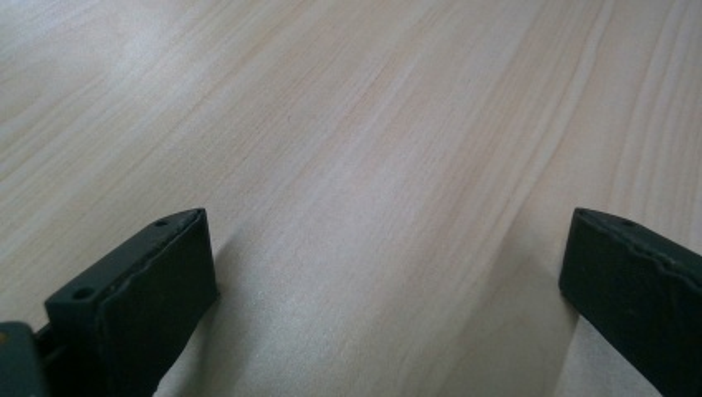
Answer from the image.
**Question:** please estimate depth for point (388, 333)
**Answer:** About 9.6 cm.

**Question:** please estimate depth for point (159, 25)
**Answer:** About 15.0 cm.

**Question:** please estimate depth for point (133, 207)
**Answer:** About 11.2 cm.

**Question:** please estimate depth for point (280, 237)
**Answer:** About 10.8 cm.

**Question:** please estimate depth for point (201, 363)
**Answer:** About 9.3 cm.

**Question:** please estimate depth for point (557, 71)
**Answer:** About 14.1 cm.

